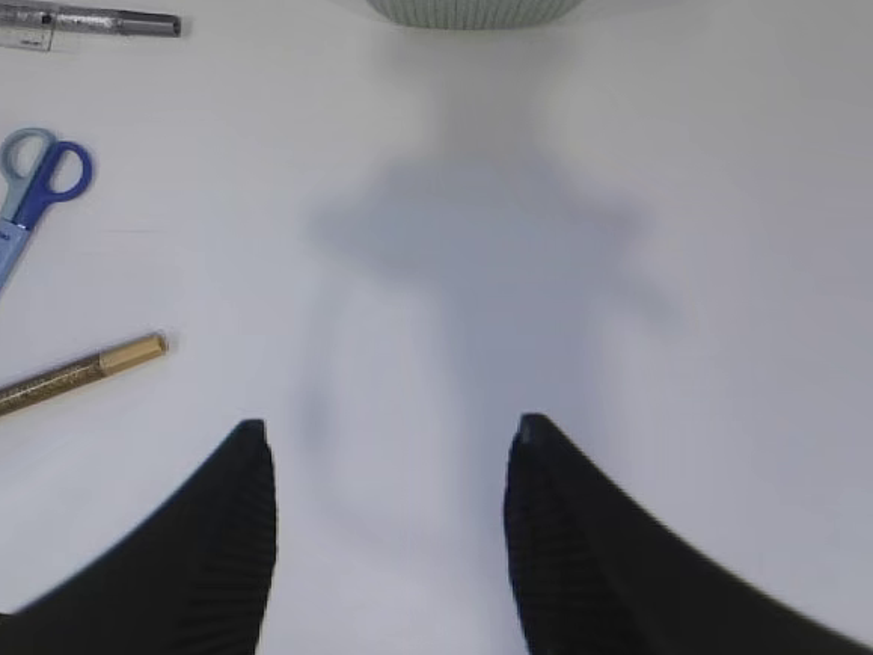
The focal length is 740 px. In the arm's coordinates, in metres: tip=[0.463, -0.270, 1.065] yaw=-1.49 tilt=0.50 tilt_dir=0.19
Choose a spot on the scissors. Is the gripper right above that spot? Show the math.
Scissors: at (30, 196)
Going straight down, the gripper lands at: (407, 363)
Error right in the picture ≈ -0.211 m
Error up in the picture ≈ 0.095 m
Picture right, in the arm's axes = (cos(yaw), sin(yaw)) = (cos(-1.49), sin(-1.49)) = (0.081, -0.997)
Picture up, in the arm's axes = (-sin(yaw), cos(yaw)) = (0.997, 0.081)
Move = error right * picture right + error up * picture up = -0.211 * (0.081, -0.997) + 0.095 * (0.997, 0.081) = (0.078, 0.218) m
New position = tip + move = (0.463, -0.270) + (0.078, 0.218) = (0.541, -0.052) m
Length of the move = sqrt(0.078^2 + 0.218^2) = 0.232 m
Lined up (within 0.02 m)? 0.232 >= 0.02, so no
